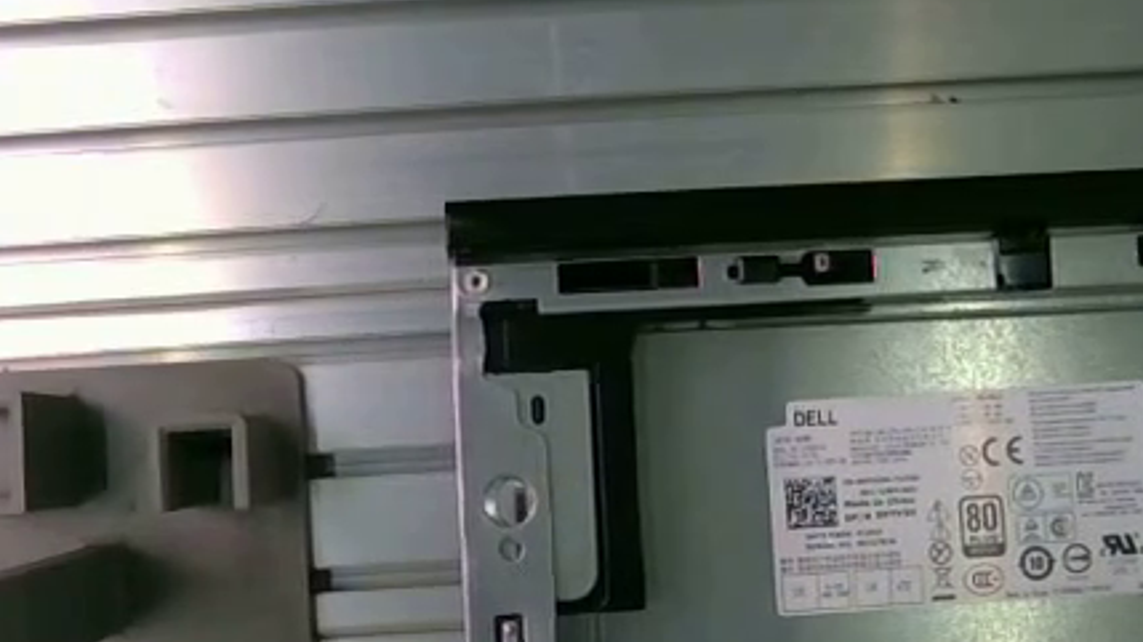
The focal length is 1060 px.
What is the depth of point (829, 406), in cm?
21.0
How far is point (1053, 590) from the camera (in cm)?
20.9
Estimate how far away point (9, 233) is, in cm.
37.4
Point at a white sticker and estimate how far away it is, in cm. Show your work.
Pixel: (1016, 491)
Endpoints: (958, 395), (970, 599)
Size in pixels = sqrt((970 - 958)^2 + (599 - 395)^2) = 204 px
Real size ≈ 4.1 cm
Distance from the camera = focal length * real size / size in pixels = 1060 * 4.1 / 204 = 21.3 cm
